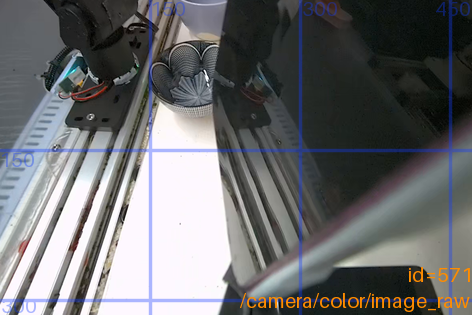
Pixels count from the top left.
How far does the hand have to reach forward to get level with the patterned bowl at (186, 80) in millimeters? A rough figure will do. 308 mm
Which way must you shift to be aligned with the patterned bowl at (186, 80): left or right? Left
